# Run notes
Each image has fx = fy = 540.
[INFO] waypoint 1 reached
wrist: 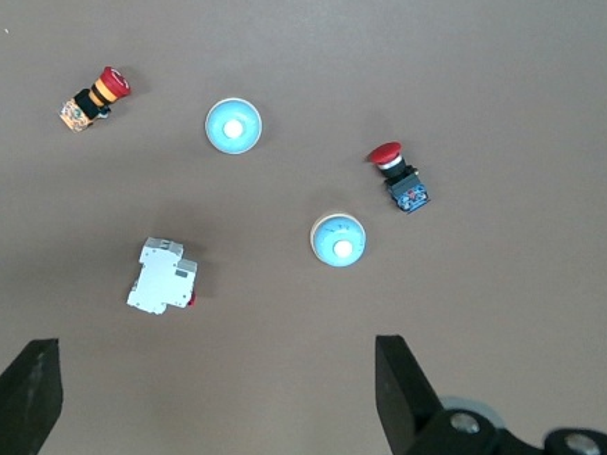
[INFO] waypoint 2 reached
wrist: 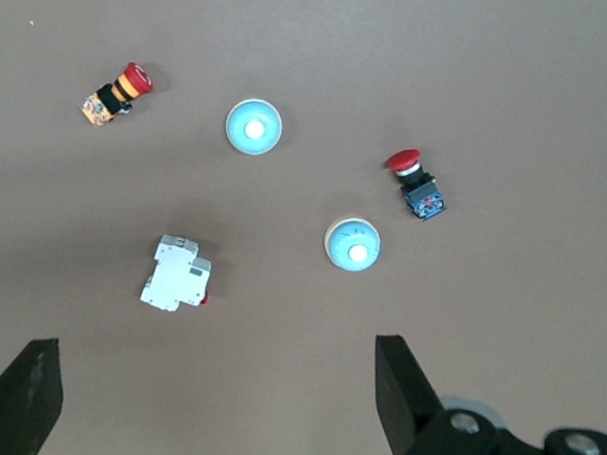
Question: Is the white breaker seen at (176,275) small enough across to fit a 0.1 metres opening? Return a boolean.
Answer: True

